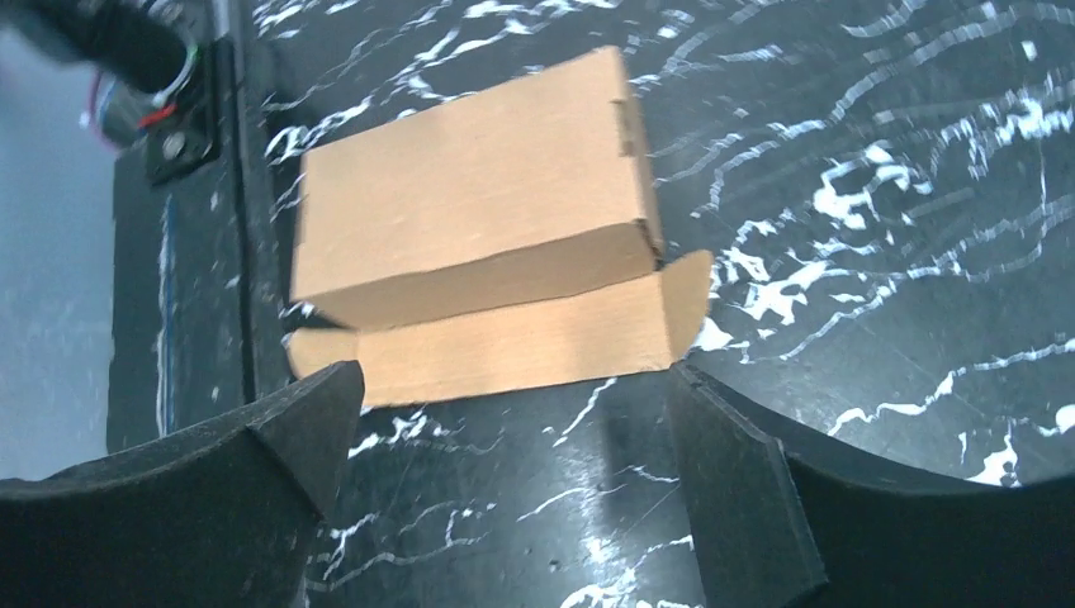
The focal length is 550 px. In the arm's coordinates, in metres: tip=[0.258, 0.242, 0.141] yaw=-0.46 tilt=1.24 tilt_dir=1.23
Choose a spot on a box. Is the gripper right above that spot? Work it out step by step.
Box: pixel (479, 250)
Spot straight below the gripper: (605, 430)
Offset right in the image: about -0.042 m
Offset up in the image: about 0.075 m
Image right, in the arm's axes = (cos(yaw), sin(yaw)) = (cos(-0.46), sin(-0.46)) = (0.896, -0.444)
Image up, in the arm's axes = (-sin(yaw), cos(yaw)) = (0.444, 0.896)
Move = offset right * image right + offset up * image up = -0.042 * (0.896, -0.444) + 0.075 * (0.444, 0.896) = (-0.004, 0.086) m
New position = tip + move = (0.258, 0.242) + (-0.004, 0.086) = (0.254, 0.328) m
Length of the move = sqrt((-0.004)^2 + 0.086^2) = 0.086 m
Lined up (within 0.02 m)? 0.086 >= 0.02, so no
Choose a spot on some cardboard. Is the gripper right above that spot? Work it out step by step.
Cardboard: pixel (479, 205)
Spot straight below the gripper: (605, 430)
Offset right in the image: about -0.042 m
Offset up in the image: about 0.098 m
Image right, in the arm's axes = (cos(yaw), sin(yaw)) = (cos(-0.46), sin(-0.46)) = (0.896, -0.444)
Image up, in the arm's axes = (-sin(yaw), cos(yaw)) = (0.444, 0.896)
Move = offset right * image right + offset up * image up = -0.042 * (0.896, -0.444) + 0.098 * (0.444, 0.896) = (0.006, 0.106) m
New position = tip + move = (0.258, 0.242) + (0.006, 0.106) = (0.264, 0.348) m
Length of the move = sqrt(0.006^2 + 0.106^2) = 0.106 m
Lined up (within 0.02 m)? 0.106 >= 0.02, so no
